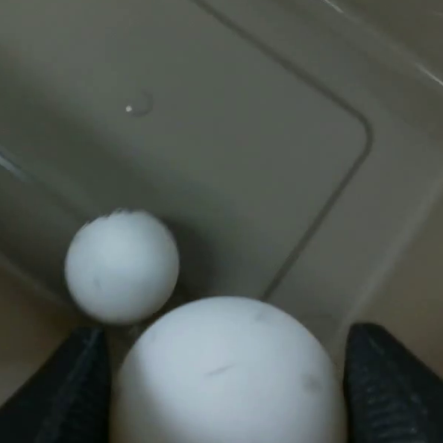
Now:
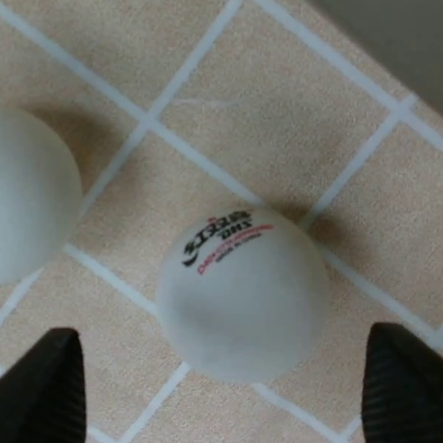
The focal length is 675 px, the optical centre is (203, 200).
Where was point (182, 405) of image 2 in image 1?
out of view
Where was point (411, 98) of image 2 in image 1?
hidden
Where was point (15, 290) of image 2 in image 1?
out of view
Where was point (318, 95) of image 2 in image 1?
out of view
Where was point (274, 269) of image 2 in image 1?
out of view
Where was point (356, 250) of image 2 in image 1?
out of view
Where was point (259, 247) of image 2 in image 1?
out of view
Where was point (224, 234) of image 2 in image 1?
out of view
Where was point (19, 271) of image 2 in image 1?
out of view
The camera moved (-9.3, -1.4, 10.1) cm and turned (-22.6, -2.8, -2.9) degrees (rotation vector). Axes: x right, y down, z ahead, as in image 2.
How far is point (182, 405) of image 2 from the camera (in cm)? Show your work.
Match in image 1: out of view, so can't triangulate
Depth by eye ≈ 18.5 cm
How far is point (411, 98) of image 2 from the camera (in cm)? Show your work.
Match in image 1: hidden, so can't triangulate
Depth by eye ≈ 16.4 cm
